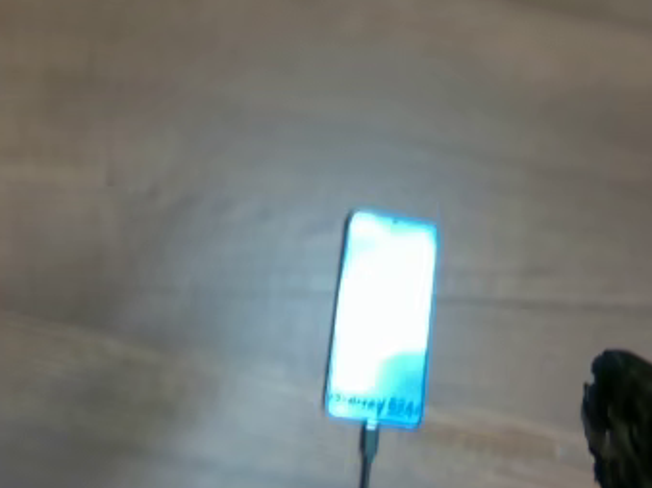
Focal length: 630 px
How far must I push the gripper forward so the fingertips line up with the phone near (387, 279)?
33.9 cm
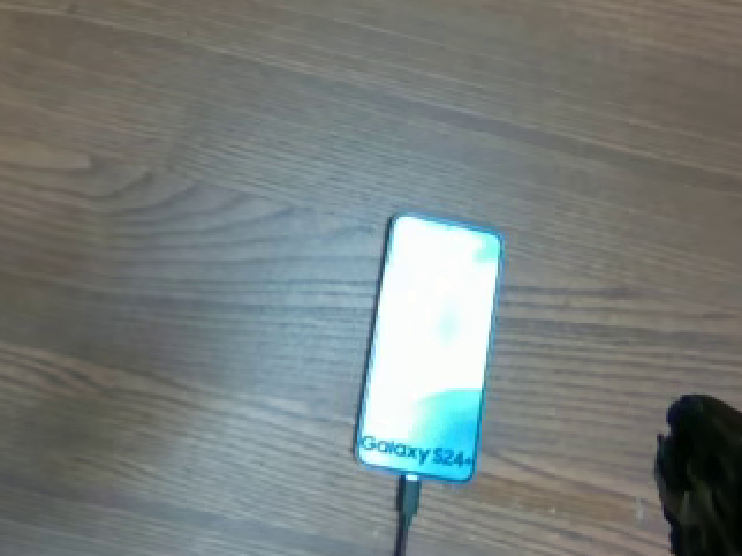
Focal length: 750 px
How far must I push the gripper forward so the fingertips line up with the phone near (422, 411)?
28.2 cm
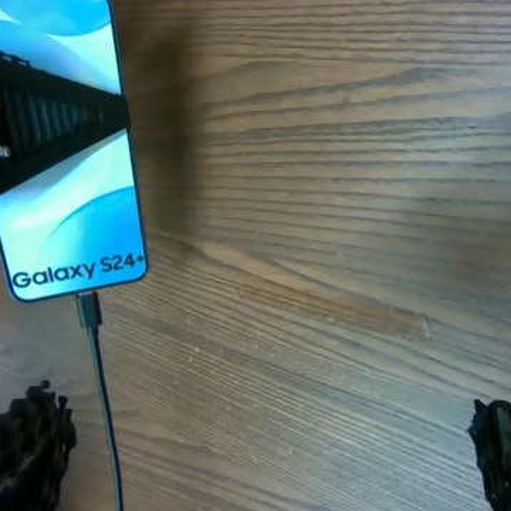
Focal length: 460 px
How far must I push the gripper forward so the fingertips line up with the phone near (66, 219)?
16.4 cm
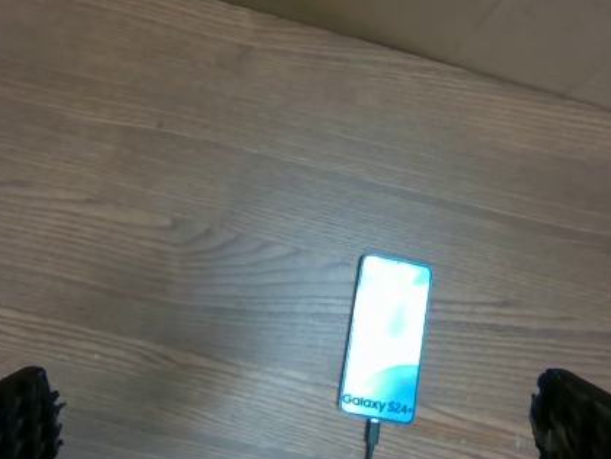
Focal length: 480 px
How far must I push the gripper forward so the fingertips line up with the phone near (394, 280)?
34.3 cm
